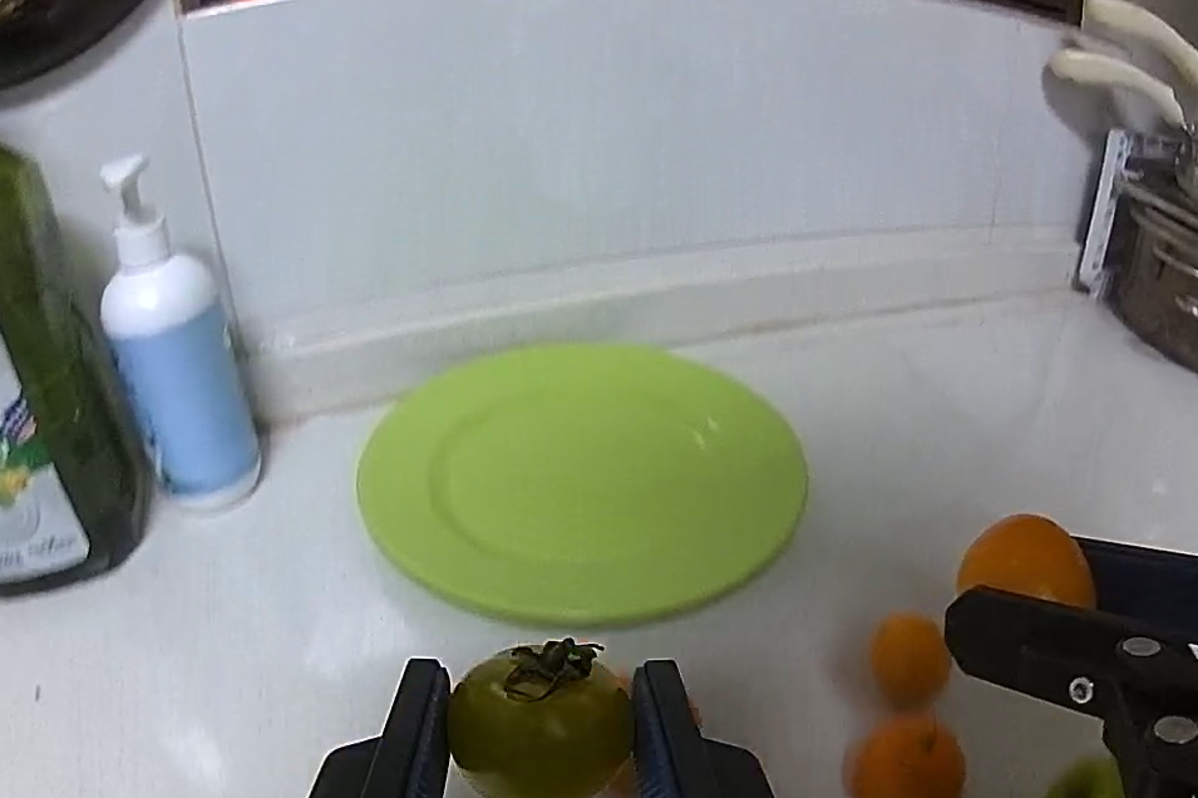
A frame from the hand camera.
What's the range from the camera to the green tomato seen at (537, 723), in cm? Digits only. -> 10.7
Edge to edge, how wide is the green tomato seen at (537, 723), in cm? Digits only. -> 2.7
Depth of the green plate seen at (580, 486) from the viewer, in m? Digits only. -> 0.383
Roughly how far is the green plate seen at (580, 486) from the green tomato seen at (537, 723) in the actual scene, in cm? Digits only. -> 27.9
